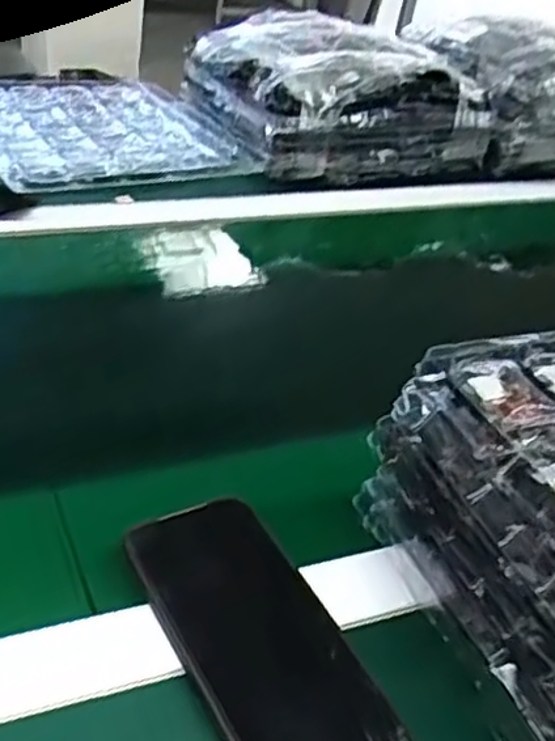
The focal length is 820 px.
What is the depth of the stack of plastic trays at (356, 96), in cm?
99.4
